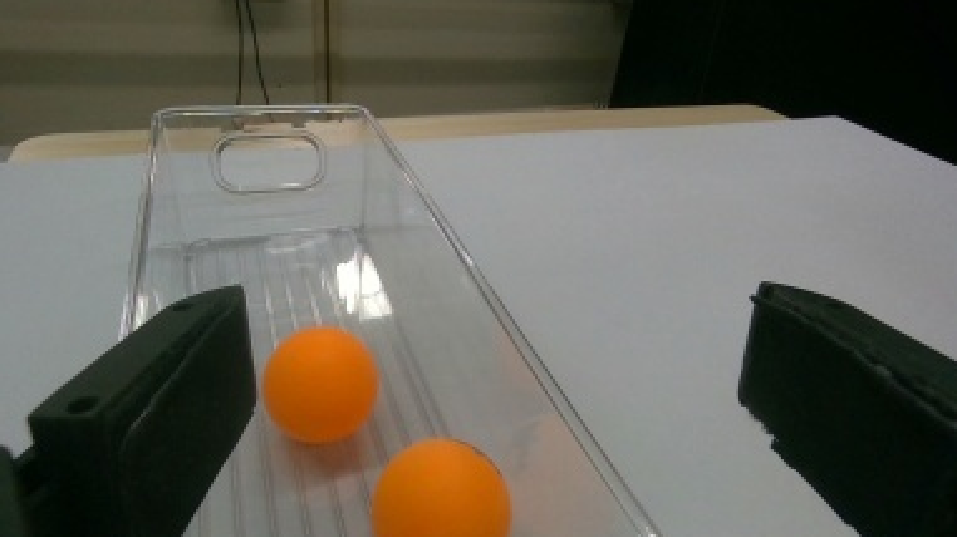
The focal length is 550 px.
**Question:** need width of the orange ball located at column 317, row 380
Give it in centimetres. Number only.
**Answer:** 3.8

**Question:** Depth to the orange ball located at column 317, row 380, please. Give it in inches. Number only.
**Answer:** 7.0

